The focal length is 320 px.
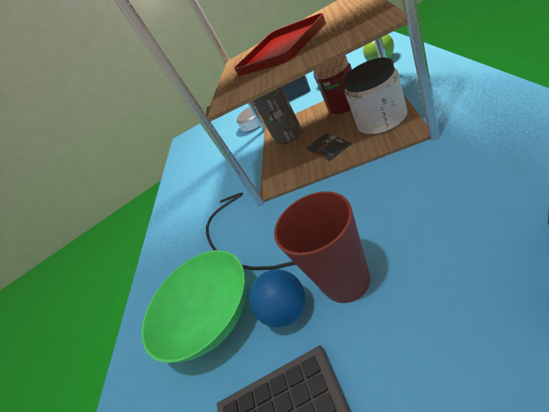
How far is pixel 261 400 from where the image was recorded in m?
0.32

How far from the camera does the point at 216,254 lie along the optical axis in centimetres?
47.1

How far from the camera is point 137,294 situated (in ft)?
1.87

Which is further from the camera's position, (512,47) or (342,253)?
(512,47)

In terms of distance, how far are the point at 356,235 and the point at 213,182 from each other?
0.48 meters

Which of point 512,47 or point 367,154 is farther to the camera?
point 512,47

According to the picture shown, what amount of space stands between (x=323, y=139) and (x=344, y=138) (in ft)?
0.15

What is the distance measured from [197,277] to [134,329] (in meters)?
0.14

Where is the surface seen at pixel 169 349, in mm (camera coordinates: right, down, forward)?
(-136, 186, 413)

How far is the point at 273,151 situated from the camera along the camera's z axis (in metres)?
0.70

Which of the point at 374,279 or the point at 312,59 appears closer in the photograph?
the point at 374,279

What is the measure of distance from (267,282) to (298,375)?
0.10 metres

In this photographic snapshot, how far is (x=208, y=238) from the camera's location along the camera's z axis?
1.906 ft

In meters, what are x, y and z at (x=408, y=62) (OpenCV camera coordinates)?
(0.299, -0.321, 0.711)

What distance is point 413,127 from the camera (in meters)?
0.53

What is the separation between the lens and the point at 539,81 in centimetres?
166.7

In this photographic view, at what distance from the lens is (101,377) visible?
1.63 meters
